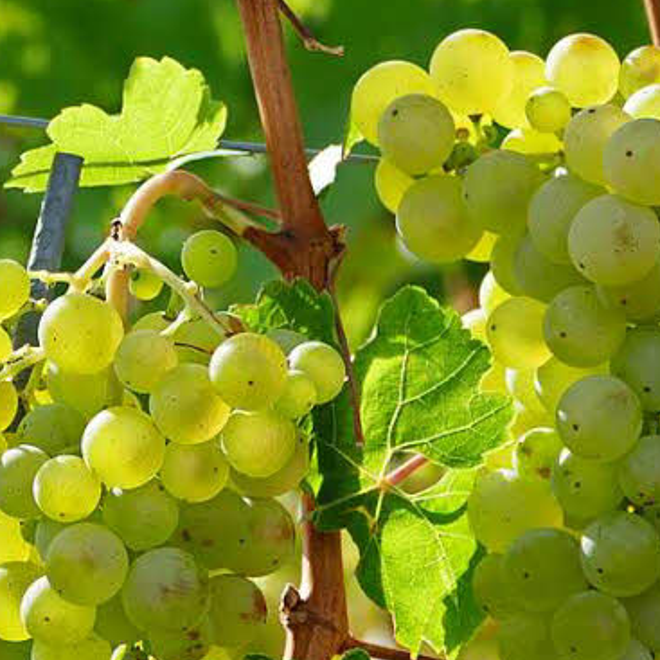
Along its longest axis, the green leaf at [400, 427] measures 0.067 m.
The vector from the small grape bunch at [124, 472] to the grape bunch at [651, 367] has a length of 0.101 m.
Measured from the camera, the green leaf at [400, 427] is 0.540 m away.
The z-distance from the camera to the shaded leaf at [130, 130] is 0.583 m.
